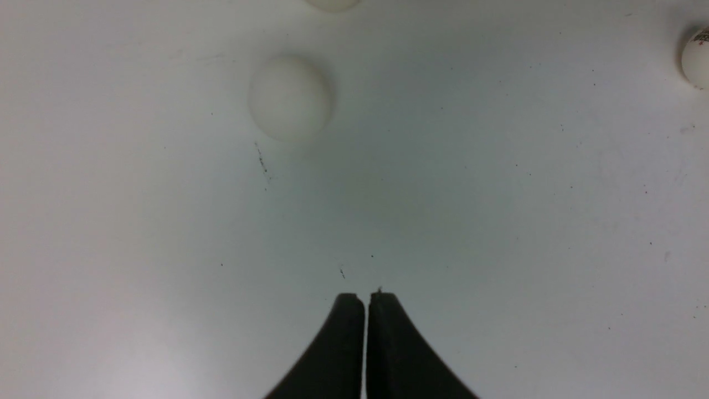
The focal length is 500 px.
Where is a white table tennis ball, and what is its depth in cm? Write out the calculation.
Location: (289, 92)
Edge pixels: (259, 70), (320, 130)
Size in pixels = √((320 - 259)² + (130 - 70)²) = 86 px
True size ≈ 4.3 cm
Distance from the camera = focal length × true size / size in pixels = 500 × 4.3 / 86 = 25.0 cm
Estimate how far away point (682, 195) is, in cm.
31.0
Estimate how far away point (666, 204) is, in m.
0.306
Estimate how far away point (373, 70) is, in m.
0.272
